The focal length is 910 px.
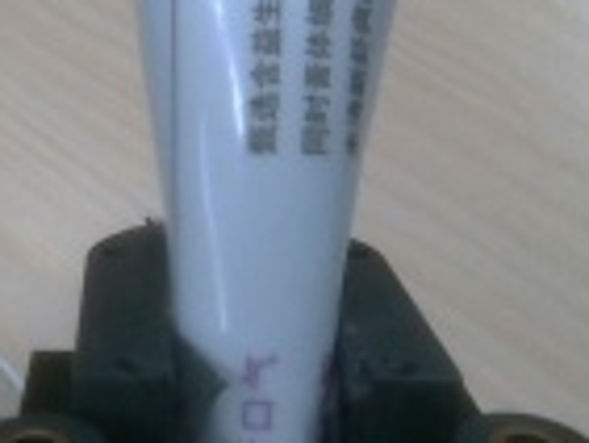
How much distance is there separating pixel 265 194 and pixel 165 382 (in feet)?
0.061

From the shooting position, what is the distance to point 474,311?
30.2 centimetres

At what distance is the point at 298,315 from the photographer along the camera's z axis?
0.082 meters

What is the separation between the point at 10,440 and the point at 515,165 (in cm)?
28.4

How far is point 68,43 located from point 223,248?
0.296m

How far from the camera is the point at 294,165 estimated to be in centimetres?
8.0

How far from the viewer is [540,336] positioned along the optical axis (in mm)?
298

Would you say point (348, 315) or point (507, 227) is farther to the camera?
point (507, 227)

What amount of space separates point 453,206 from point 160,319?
24.9 centimetres

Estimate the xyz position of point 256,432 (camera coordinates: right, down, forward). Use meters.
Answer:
(-0.004, 0.019, 0.083)

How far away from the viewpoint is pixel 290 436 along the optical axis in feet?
0.273

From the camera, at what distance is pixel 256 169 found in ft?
0.261

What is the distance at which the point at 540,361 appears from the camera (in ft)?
0.964

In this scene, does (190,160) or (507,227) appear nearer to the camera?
(190,160)

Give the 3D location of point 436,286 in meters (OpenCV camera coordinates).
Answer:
(0.044, 0.021, 0.306)

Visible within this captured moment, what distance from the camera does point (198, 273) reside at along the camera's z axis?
81mm

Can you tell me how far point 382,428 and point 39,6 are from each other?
1.073 ft

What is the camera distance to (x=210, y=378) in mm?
82

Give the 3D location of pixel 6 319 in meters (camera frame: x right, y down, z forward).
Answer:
(-0.097, 0.033, 0.293)

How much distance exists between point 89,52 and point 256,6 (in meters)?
0.292
